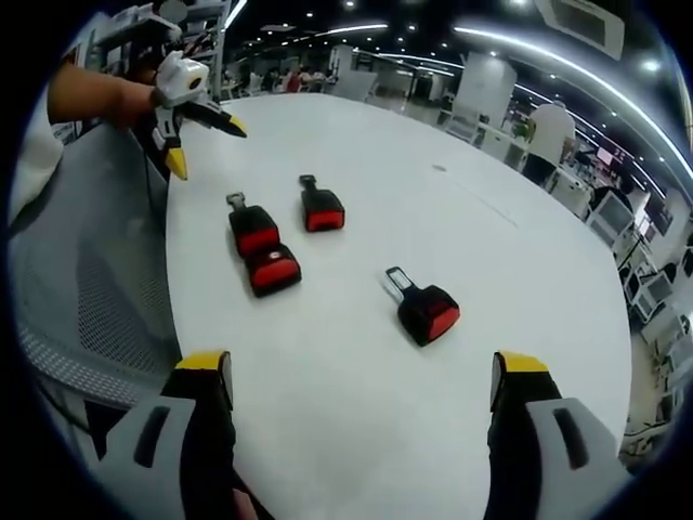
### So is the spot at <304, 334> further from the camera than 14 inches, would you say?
no

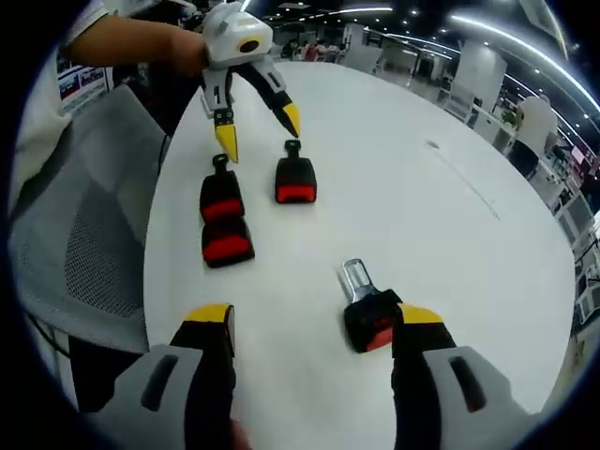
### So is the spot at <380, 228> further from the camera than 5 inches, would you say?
yes

